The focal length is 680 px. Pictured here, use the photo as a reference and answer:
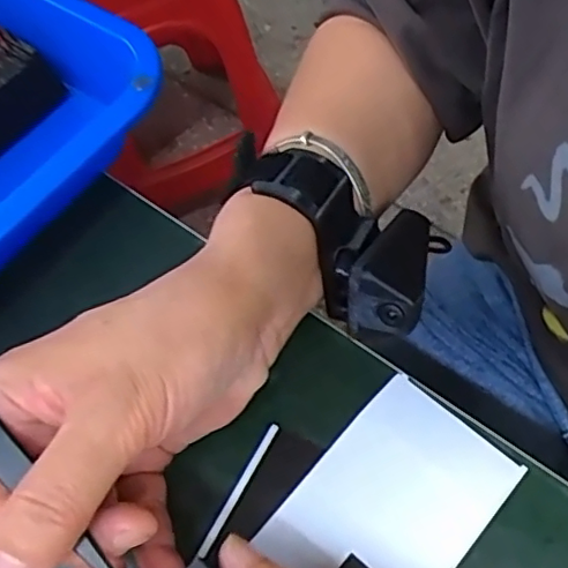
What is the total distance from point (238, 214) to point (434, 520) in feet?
0.473

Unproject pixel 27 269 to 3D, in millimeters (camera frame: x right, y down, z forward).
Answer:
(-121, -6, 345)

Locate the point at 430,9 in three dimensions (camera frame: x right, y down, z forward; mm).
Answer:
(69, -129, 317)

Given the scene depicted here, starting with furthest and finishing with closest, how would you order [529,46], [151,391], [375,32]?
[375,32]
[529,46]
[151,391]

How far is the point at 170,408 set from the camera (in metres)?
0.217

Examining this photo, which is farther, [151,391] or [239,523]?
[239,523]

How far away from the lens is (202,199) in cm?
124.8

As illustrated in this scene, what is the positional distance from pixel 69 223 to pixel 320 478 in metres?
0.181

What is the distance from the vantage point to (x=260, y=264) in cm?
24.7

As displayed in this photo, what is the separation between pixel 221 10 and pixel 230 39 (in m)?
0.065

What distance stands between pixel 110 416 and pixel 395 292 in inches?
4.48

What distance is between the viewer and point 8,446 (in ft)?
0.731

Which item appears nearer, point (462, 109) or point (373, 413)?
point (373, 413)

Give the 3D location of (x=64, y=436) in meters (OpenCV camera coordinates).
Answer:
(-0.064, 0.046, 0.210)

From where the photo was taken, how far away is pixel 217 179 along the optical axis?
1.203 metres

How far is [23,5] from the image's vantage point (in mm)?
396

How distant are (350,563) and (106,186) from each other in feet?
0.733

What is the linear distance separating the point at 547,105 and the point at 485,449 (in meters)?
0.144

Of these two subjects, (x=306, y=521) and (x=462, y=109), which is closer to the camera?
(x=306, y=521)

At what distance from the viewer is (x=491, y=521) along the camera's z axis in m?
0.258

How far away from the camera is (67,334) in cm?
23.3

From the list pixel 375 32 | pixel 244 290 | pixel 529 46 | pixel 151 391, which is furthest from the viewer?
pixel 375 32

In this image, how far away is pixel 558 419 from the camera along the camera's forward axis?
16.78 inches
